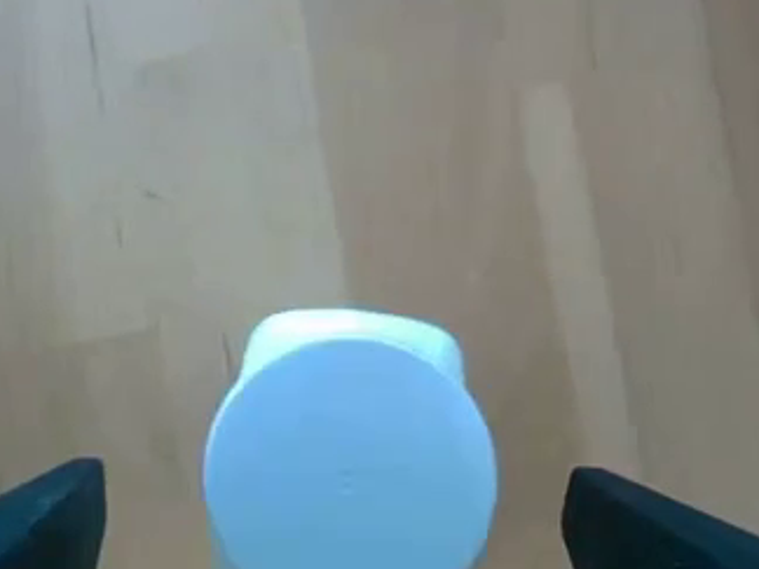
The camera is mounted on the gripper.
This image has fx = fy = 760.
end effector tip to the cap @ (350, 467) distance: 1.2 cm.
